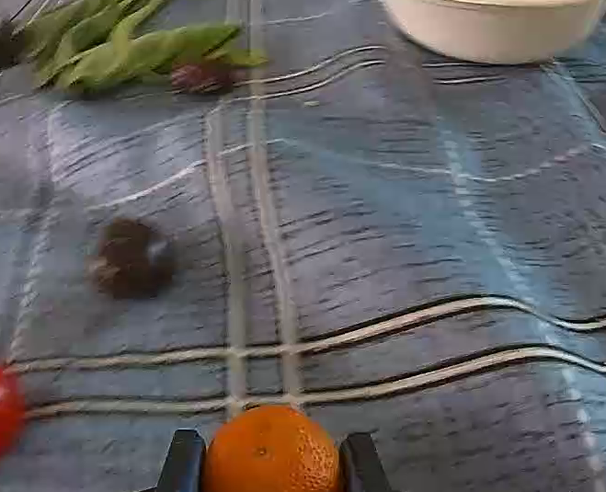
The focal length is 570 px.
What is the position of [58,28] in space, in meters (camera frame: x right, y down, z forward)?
(-0.147, -0.137, 0.306)

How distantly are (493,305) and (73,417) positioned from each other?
114mm

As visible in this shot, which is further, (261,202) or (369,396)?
(261,202)

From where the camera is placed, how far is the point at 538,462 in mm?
113

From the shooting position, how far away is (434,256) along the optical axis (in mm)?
150

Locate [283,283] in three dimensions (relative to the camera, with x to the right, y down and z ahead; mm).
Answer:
(-5, 11, 161)

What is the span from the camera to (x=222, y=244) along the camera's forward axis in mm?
174

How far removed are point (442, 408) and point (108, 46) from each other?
231mm

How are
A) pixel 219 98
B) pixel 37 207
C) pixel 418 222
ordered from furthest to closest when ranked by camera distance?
pixel 219 98
pixel 37 207
pixel 418 222

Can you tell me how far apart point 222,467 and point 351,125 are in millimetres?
137

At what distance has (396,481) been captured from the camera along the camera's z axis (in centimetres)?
12.2

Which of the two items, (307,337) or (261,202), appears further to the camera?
(261,202)

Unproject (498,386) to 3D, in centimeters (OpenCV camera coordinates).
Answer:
(4.7, 3.2, 12.5)

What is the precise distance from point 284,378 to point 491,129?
0.13 meters

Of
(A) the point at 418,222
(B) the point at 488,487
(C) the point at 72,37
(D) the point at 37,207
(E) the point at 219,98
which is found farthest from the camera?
(C) the point at 72,37

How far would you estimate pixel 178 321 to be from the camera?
15.9cm

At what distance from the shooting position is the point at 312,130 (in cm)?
19.4

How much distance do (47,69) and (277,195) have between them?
0.20m

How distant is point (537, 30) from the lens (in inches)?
8.48

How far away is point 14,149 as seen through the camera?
222 millimetres

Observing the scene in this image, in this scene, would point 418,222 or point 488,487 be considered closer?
point 488,487

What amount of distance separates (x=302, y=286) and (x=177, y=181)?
0.205ft

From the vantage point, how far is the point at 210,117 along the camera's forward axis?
19.4 centimetres
